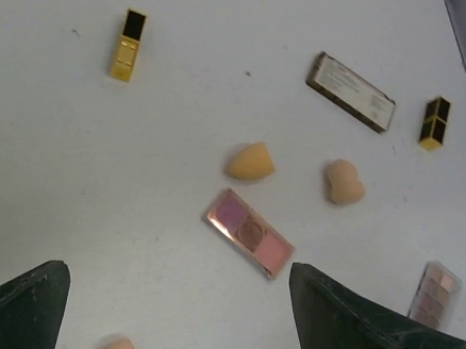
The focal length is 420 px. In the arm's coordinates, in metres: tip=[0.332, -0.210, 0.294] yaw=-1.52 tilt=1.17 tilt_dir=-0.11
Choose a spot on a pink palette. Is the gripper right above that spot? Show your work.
Pink palette: pixel (232, 215)
Spot straight below the gripper: (88, 308)
Gap right in the picture ≈ 0.148 m
Gap up in the picture ≈ 0.104 m
Picture right, in the arm's axes = (cos(yaw), sin(yaw)) = (cos(-1.52), sin(-1.52)) = (0.051, -0.999)
Picture up, in the arm's axes = (-sin(yaw), cos(yaw)) = (0.999, 0.051)
Move = gap right × picture right + gap up × picture up = 0.148 × (0.051, -0.999) + 0.104 × (0.999, 0.051) = (0.111, -0.143) m
New position = tip + move = (0.332, -0.210) + (0.111, -0.143) = (0.443, -0.353) m
Distance to move = √(0.111² + (-0.143)²) = 0.181 m
Lined up (within 0.02 m)? 0.181 ≥ 0.02, so no
